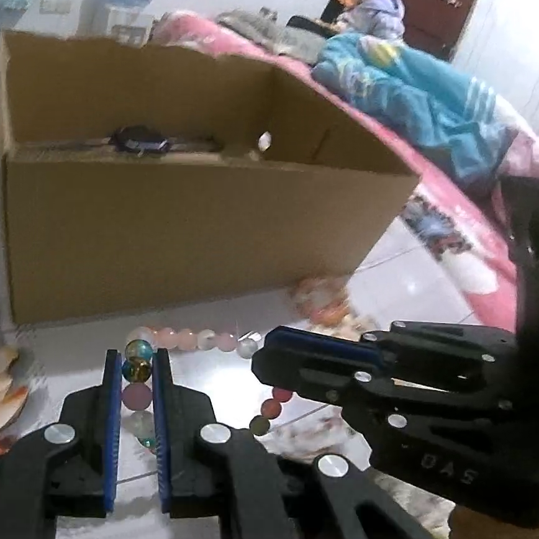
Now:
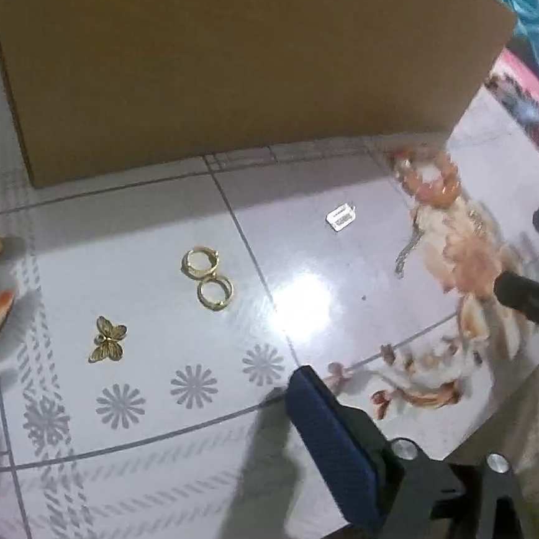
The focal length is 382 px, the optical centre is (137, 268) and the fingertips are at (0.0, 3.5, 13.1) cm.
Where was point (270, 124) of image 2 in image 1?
[203, 281]
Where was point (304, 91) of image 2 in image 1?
[227, 258]
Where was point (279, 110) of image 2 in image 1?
[208, 270]
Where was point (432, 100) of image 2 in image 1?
[333, 250]
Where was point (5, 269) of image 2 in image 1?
[21, 371]
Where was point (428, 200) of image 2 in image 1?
[320, 321]
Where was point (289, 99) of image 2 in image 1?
[216, 263]
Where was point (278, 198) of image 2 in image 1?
[204, 329]
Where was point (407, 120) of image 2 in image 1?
[311, 266]
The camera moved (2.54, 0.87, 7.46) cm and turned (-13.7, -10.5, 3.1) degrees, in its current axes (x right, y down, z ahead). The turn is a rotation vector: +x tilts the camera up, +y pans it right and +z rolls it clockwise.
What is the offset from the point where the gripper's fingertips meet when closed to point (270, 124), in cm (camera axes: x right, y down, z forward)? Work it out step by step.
Match in image 1: (203, 281)
Lens distortion: too large to triangulate
Depth ~ 15.7 cm
Right of the camera ~ 6.0 cm
Down from the camera ~ -6.5 cm
From the fingertips = (right, down, depth) - fingertips = (6.0, -6.5, 15.7) - (0.0, 3.5, 13.1) = (6.0, -10.0, 2.6) cm
Is that point where the fingertips would close? no
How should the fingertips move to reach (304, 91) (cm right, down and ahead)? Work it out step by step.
Match in image 1: (227, 258)
Lens distortion: too large to triangulate
Depth ~ 14.1 cm
Right of the camera ~ 7.2 cm
Down from the camera ~ -7.6 cm
From the fingertips = (right, down, depth) - fingertips = (7.2, -7.6, 14.1) - (0.0, 3.5, 13.1) = (7.2, -11.1, 1.0) cm
Is that point where the fingertips would close? no
